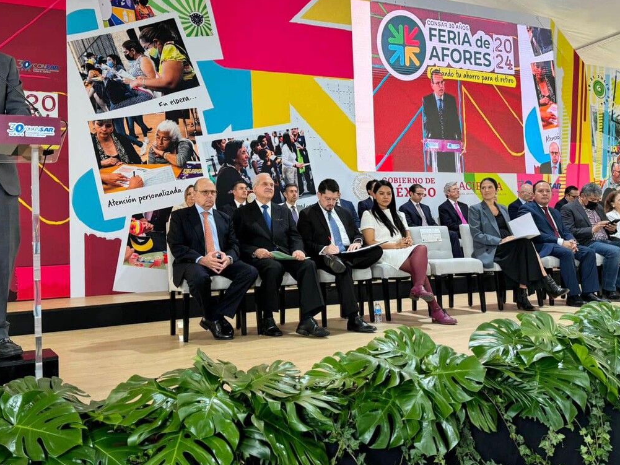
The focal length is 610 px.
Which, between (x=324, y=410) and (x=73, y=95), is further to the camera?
(x=73, y=95)

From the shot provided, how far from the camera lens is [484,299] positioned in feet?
17.4

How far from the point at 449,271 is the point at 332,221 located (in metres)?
1.02

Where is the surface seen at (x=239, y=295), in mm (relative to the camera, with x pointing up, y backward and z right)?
(-415, -4049, -471)

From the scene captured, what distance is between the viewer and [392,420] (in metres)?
1.52

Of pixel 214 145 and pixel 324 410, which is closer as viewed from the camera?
pixel 324 410

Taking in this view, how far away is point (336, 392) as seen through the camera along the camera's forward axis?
155 centimetres

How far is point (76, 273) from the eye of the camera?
5526 millimetres

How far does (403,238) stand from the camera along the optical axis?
4823 millimetres

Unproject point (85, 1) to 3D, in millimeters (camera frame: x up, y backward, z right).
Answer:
(2149, -5473, -2092)

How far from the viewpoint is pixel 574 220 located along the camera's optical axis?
19.5 feet

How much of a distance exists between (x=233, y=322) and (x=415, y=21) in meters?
4.36

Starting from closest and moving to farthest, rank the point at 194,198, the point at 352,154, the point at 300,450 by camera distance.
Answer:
1. the point at 300,450
2. the point at 194,198
3. the point at 352,154

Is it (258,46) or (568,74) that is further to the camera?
(568,74)

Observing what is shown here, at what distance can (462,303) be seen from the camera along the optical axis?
6099 mm

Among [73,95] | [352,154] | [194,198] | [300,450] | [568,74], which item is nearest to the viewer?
[300,450]

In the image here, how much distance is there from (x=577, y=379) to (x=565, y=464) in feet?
0.77

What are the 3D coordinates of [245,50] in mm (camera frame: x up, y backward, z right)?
(1881, -6166, -666)

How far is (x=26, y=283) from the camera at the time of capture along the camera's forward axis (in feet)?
17.9

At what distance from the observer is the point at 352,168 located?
6681 millimetres

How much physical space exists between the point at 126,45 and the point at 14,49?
3.32ft

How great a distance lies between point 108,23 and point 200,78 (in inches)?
39.1

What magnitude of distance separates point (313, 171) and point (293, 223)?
188 cm
